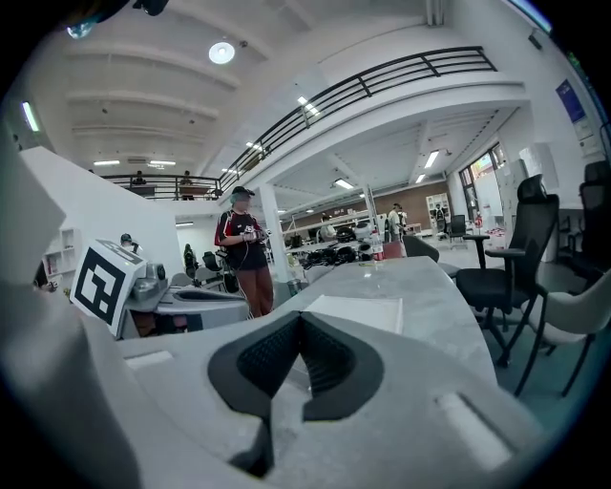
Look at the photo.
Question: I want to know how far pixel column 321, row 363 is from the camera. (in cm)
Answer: About 7.7cm.

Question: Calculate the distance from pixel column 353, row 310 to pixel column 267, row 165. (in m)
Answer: About 3.243m.

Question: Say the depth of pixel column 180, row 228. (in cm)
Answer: About 415.3cm.

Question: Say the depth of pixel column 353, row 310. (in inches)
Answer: About 13.3in.

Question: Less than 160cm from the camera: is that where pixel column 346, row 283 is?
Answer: Yes.

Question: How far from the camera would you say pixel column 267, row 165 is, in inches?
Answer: About 112.2in.

